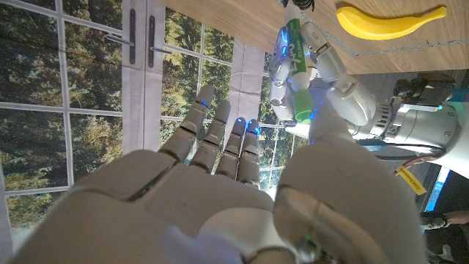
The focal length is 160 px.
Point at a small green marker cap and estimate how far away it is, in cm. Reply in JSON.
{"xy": [302, 96], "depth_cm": 15.8}
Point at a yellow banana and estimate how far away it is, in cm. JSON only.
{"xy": [367, 28], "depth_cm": 34.3}
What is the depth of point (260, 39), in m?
0.56
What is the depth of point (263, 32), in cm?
50.4
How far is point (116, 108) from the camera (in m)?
0.46
